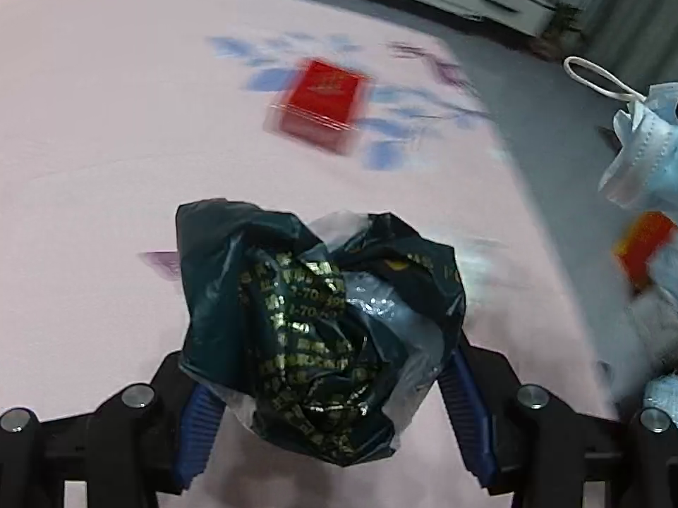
Width of the red packet seen at (325, 105) please. I need it in inches. Tell me briefly.

About 2.1 inches, judging by the image.

Could you work out the distance between the pink cloth seen at (32, 175) and the crumpled dark green plastic bag seen at (313, 323), in inches? Tell me briefly.

~8.6 inches

Find the distance between the crumpled dark green plastic bag seen at (313, 323) and the camera. I need it in inches. Tell me briefly.

3.6 inches.

